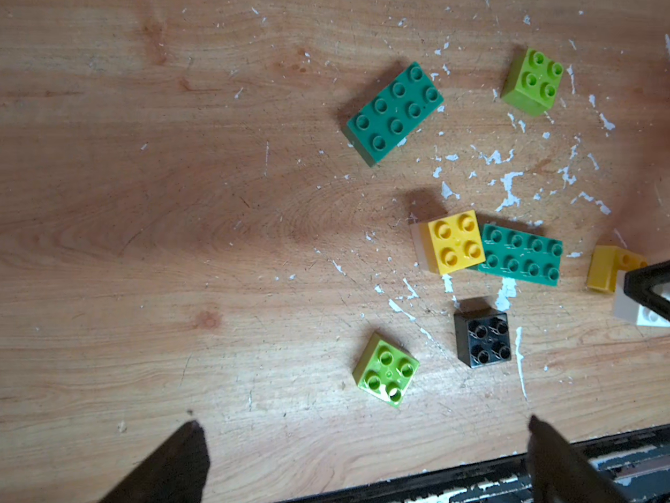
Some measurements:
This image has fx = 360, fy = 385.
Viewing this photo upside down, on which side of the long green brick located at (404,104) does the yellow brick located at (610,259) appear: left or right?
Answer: left
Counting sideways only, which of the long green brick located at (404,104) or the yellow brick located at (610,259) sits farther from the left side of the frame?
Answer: the yellow brick
